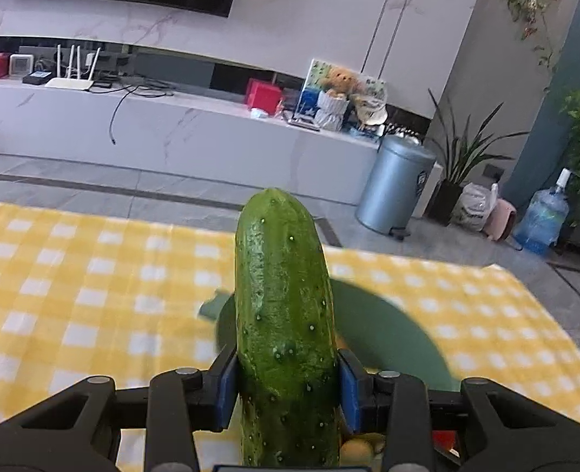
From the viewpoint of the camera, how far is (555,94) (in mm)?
2077

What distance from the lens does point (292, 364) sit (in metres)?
0.12

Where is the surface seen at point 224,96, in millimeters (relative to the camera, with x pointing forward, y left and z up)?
(1813, 306, 661)

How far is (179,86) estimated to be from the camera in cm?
174.3

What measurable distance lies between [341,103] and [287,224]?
1744mm

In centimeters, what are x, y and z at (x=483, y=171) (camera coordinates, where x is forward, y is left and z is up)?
(232.1, -121.5, 41.9)

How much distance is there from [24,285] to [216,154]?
136.7 centimetres

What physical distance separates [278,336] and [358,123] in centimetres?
190.6

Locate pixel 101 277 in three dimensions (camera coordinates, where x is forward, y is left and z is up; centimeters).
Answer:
(40.4, 20.5, -4.3)

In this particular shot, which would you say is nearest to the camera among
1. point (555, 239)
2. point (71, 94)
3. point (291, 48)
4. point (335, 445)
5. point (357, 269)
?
point (335, 445)

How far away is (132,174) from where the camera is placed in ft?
5.14

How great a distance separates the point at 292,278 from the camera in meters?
0.14

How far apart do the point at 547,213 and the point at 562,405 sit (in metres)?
2.17

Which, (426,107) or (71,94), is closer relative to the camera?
(71,94)

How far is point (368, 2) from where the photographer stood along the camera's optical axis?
5.501 ft

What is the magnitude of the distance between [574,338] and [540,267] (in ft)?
2.24

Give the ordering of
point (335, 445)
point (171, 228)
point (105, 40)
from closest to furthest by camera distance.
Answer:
point (335, 445)
point (171, 228)
point (105, 40)

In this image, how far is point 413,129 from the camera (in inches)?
81.82

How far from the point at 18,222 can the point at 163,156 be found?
123.2 cm

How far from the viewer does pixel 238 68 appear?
1.76 meters

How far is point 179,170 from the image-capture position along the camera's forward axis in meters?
1.66

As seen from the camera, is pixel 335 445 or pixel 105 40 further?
pixel 105 40

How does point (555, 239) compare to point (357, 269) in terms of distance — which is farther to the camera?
point (555, 239)
